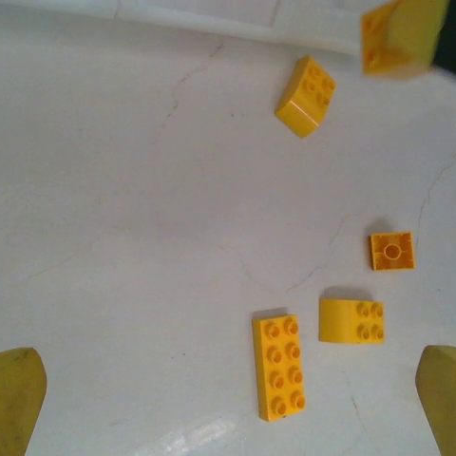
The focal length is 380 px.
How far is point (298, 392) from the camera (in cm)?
24.8
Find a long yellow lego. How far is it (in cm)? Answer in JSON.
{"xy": [277, 367], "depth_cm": 24.3}
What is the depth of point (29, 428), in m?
0.089
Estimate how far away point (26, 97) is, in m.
0.195
